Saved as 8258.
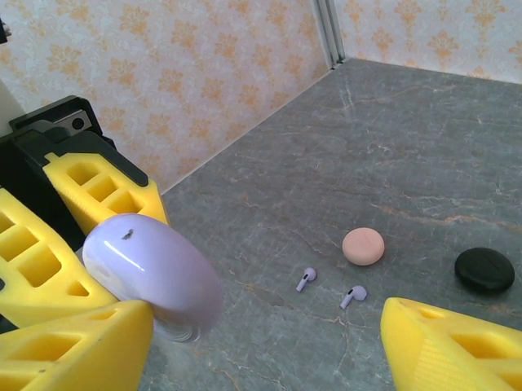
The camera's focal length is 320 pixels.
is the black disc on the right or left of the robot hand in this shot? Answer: right
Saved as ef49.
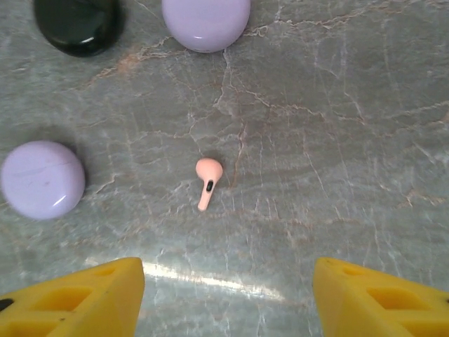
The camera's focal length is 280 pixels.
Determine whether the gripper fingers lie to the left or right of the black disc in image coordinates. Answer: right
